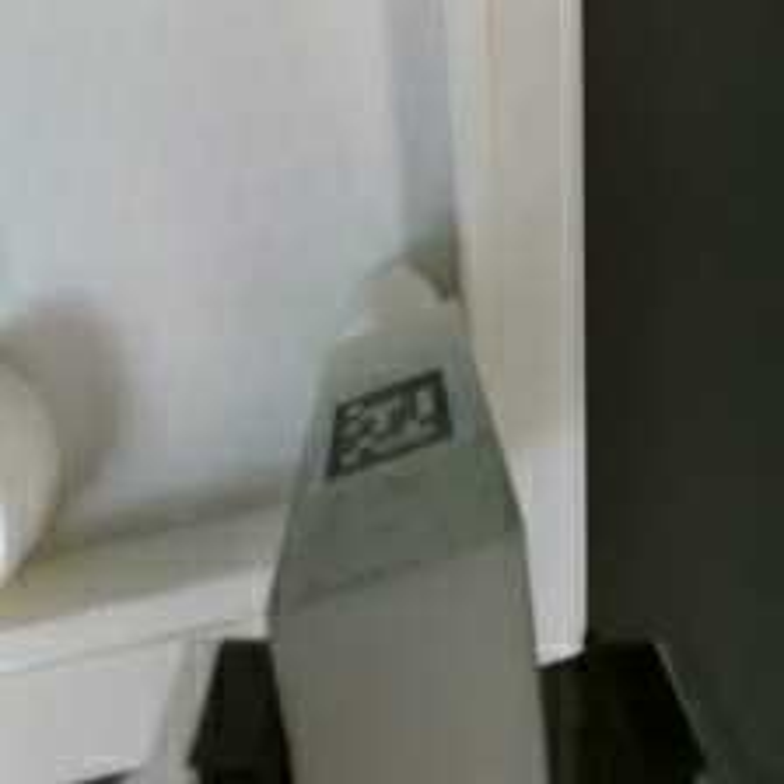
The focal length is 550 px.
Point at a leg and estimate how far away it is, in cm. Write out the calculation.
Position in the image: (404, 526)
Edges: (276, 564), (524, 540)
Size in the image = √((524 - 276)² + (564 - 540)²) = 249 px
Real size ≈ 3.2 cm
Distance = focal length × real size / size in the image = 550 × 3.2 / 249 = 7.1 cm
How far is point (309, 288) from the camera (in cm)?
15.8
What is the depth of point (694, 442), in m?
0.175
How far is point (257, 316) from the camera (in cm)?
15.8
